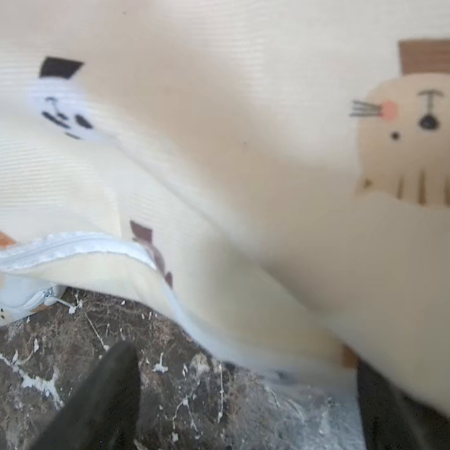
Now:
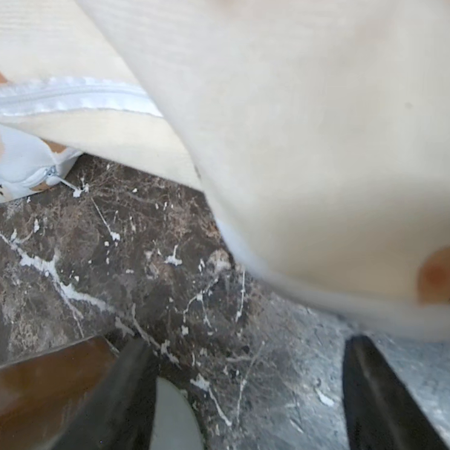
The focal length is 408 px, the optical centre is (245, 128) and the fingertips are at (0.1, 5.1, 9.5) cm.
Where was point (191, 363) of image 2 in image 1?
out of view
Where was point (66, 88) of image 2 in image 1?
[61, 241]
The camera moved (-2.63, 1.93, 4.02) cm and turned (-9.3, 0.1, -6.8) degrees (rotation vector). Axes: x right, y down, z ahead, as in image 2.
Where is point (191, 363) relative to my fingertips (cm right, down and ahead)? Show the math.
Same point in image 1: out of view, so can't triangulate
Depth by eye ≈ 22.2 cm
Right of the camera ≈ -2.9 cm
Down from the camera ≈ 12.0 cm
Offset = (right, down, depth) - fingertips = (-2.9, 12.0, 22.2) - (0.1, 5.1, 9.5) = (-3.0, 6.9, 12.7) cm
Would closing now pinch that exact spot? no
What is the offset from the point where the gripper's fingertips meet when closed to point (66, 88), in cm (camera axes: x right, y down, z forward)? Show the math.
Same point in image 1: (61, 241)
Lens distortion: small, but non-square pixels can throw off triangulation
Depth by eye ≈ 13.2 cm
Right of the camera = (x - centre x) × depth / focal length = (66 - 245) × 13.2 / 408 = -5.8 cm
Down from the camera = (y - centre y) × depth / focal length = (88 - 128) × 13.2 / 408 = -1.3 cm
Offset = (right, down, depth) - fingertips = (-5.8, -1.3, 13.2) - (0.1, 5.1, 9.5) = (-5.9, -6.4, 3.7) cm
Would closing now pinch that exact spot? no
